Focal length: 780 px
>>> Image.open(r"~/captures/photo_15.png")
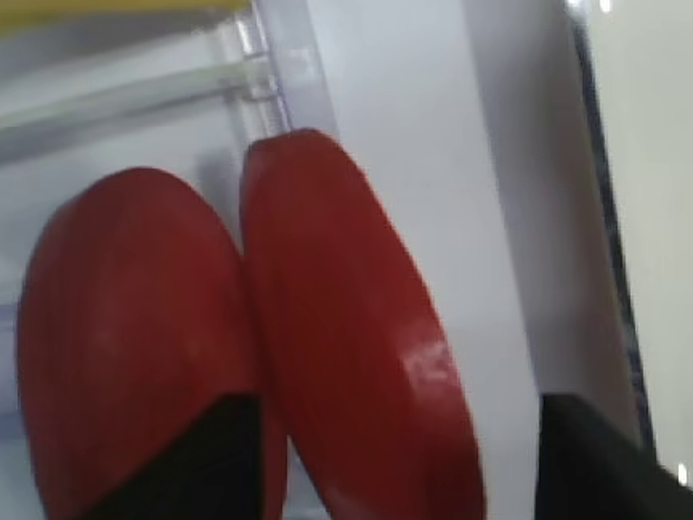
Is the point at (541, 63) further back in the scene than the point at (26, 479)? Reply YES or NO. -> NO.
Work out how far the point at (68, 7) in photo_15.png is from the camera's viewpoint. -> Approximately 13.0 cm.
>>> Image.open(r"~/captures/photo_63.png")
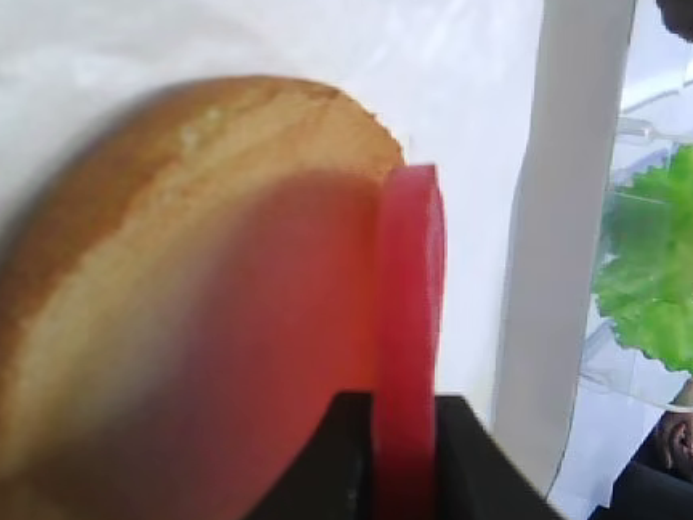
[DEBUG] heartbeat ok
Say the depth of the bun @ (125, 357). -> Approximately 11.3 cm.
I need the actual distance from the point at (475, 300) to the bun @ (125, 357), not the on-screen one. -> Approximately 14.2 cm.
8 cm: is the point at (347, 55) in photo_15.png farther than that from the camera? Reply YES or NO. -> YES.
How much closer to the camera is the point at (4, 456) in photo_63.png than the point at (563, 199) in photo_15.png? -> 6.3 cm.
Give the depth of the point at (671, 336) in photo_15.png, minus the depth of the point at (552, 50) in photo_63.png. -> -5.4 cm.
